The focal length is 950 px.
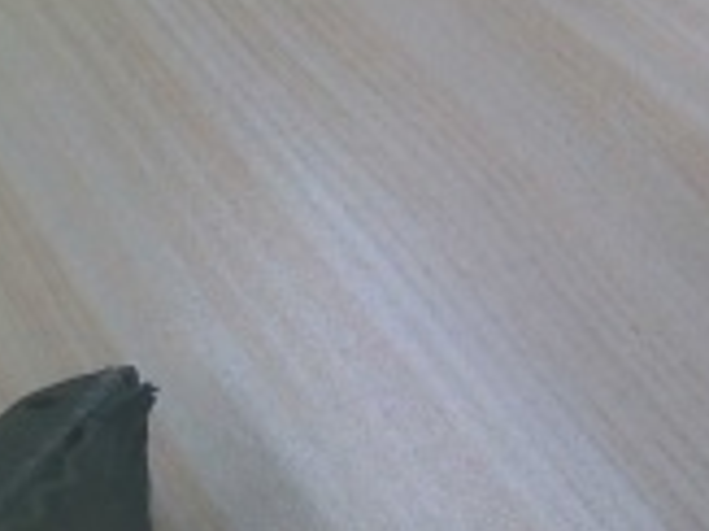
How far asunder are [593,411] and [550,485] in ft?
0.036

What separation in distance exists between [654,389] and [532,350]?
15 mm

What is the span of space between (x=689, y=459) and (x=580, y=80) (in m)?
0.060

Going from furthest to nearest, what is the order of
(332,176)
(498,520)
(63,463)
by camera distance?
(332,176) → (498,520) → (63,463)

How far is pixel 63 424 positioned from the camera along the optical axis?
0.078 m

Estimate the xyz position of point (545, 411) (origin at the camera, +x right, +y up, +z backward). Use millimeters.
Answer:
(23, -17, -110)

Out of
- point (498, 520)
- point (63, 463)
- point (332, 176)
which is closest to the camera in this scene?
point (63, 463)

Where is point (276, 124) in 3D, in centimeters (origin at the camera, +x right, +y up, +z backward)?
(-1.1, 2.0, -13.9)

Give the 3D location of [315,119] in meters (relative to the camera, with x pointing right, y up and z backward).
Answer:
(-0.005, 0.020, -0.139)

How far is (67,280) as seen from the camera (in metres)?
0.126

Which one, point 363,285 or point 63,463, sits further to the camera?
point 363,285

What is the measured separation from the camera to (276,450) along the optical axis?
11.0 centimetres

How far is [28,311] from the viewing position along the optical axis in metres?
0.124

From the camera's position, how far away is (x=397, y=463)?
0.355 feet

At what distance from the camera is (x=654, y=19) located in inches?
5.74

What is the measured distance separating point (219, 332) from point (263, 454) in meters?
0.018

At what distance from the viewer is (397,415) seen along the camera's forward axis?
0.366 feet

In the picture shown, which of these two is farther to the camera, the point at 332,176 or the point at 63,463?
the point at 332,176

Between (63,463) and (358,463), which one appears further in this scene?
(358,463)

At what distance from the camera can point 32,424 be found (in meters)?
0.078

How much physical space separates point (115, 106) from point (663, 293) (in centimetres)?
8.2

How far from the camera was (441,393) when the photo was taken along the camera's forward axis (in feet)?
0.370
